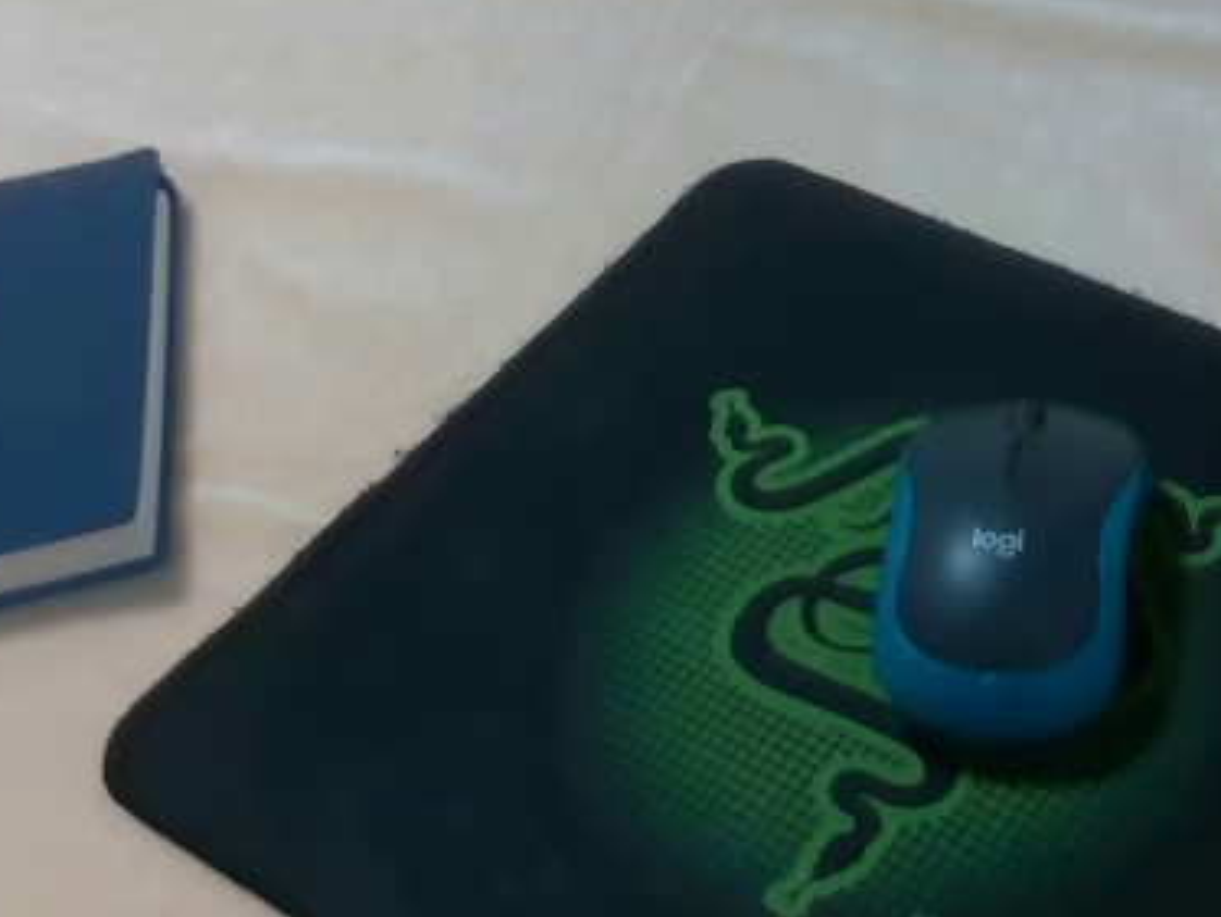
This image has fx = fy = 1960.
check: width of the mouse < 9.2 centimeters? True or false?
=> True
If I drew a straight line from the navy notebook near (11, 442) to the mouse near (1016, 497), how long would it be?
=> 25.7 centimeters
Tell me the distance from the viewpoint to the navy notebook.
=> 49.6 centimeters
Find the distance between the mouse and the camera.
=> 42.6 centimeters
